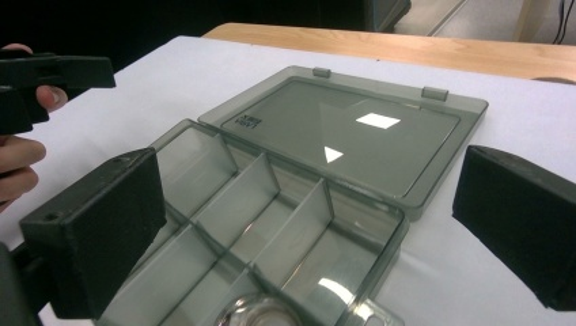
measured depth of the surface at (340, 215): 0.20 m.
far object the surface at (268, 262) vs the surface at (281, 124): The surface at (281, 124).
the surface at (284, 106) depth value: 0.29 m.
